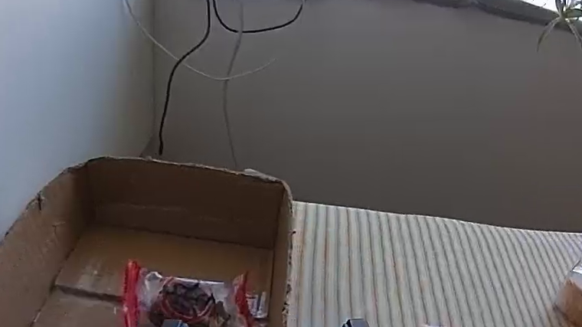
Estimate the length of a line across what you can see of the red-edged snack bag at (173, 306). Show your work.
Real span ≈ 8.0 cm
Edge pixels: (122, 302), (252, 314)
Apparent span = √((252 − 122)² + (314 − 302)²) = 131 px
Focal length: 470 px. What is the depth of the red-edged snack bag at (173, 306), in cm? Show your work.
Distance from the camera = focal length × real span / apparent span = 470 × 8.0 / 131 = 28.7 cm
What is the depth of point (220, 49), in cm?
65.9
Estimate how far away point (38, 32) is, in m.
0.360
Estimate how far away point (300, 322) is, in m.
0.312
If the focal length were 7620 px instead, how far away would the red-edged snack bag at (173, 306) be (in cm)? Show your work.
Distance from the camera = focal length × real span / apparent span = 7620 × 8.0 / 131 = 465.3 cm
